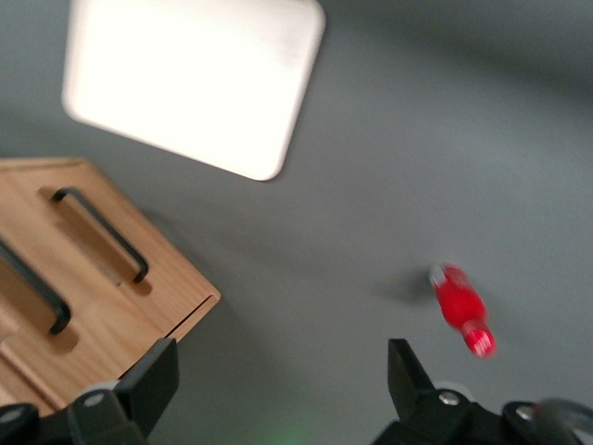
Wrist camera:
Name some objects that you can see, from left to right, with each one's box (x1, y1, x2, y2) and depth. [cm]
wooden drawer box: [0, 159, 220, 410]; 43.5 cm
white rectangular board: [62, 0, 325, 181]; 54.7 cm
red plastic bottle: [430, 263, 497, 358]; 42.9 cm

